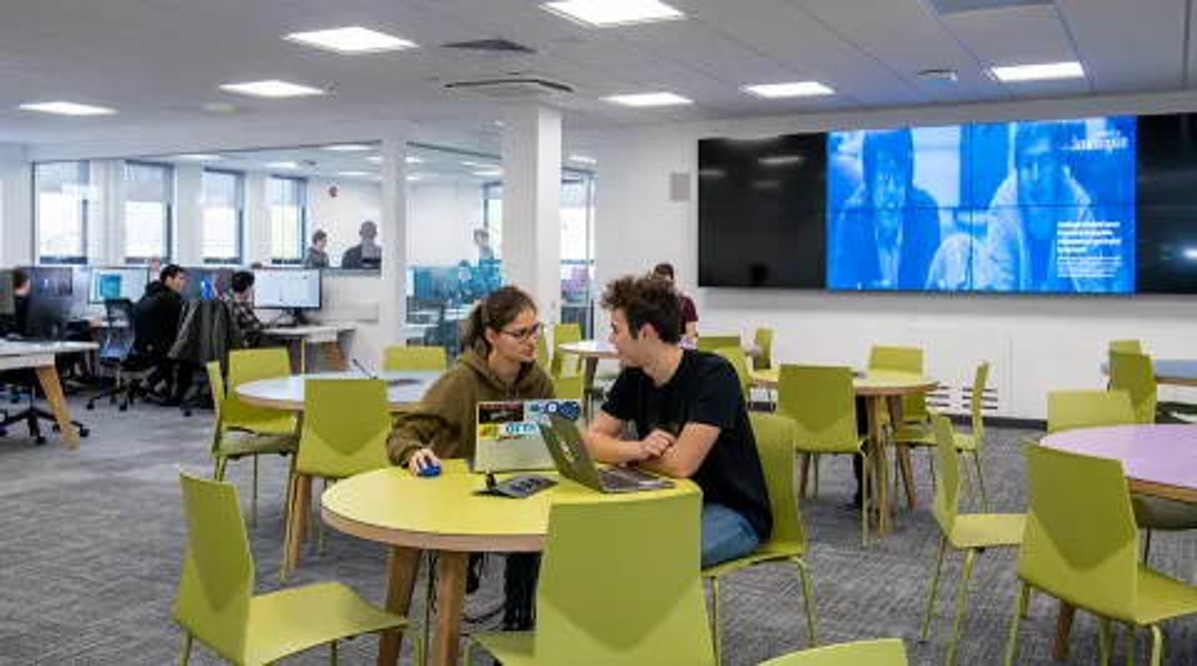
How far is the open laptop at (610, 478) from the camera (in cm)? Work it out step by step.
Opposite edges: (546, 416), (666, 488)
Real size: about 35.9 cm
Apparent size = sqrt((666 - 546)^2 + (488 - 416)^2) = 140 px
Focal length: about 1110 px
Depth = focal length * real size / apparent size = 1110 * 35.9 / 140 = 284.6 cm
